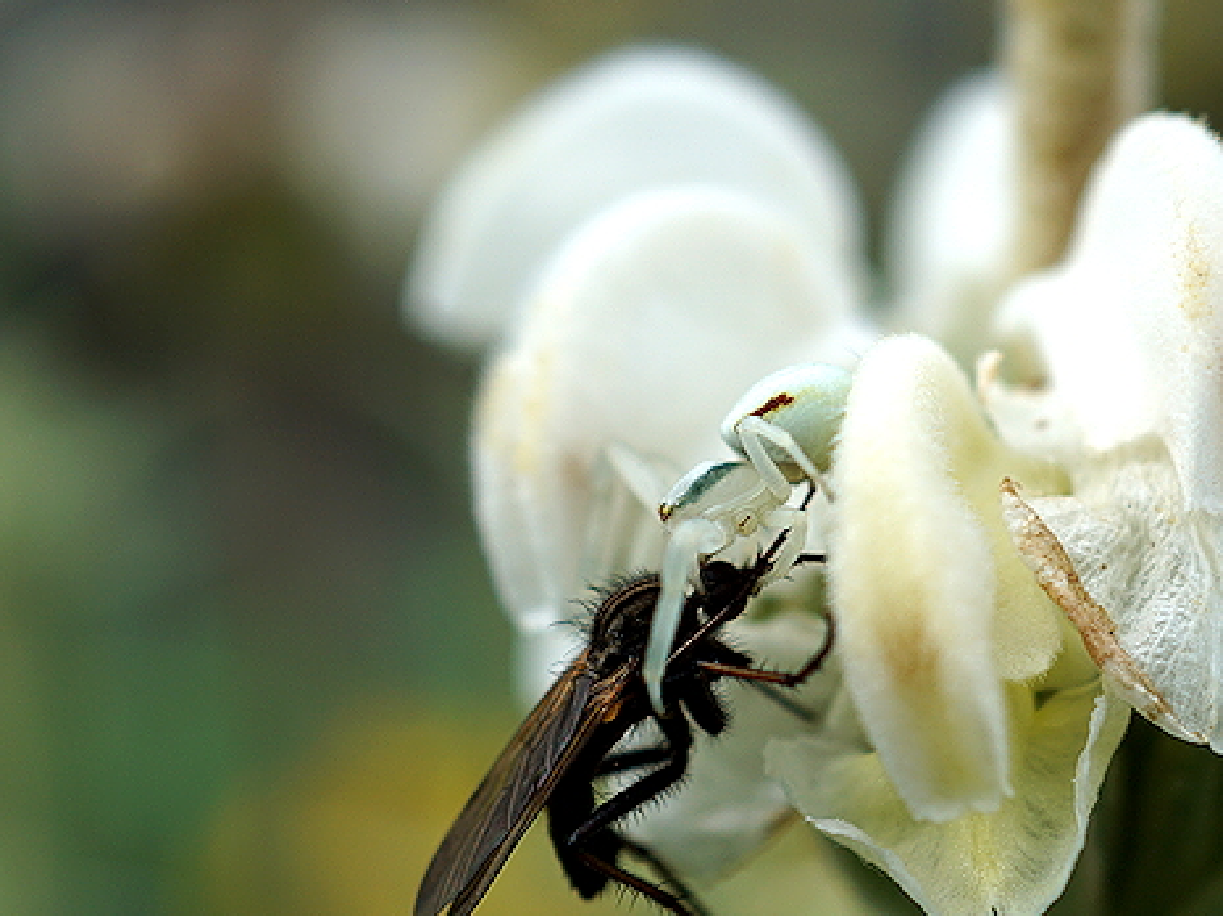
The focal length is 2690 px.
### How far is the dark fly at (x=595, y=754) located from the white crab spider at (x=748, y=490)? Round it. Don't use digits.
one centimetre

### Report the depth value at the fuzzy white petal at (x=637, y=375). Round it. Don't use digits.
seven centimetres

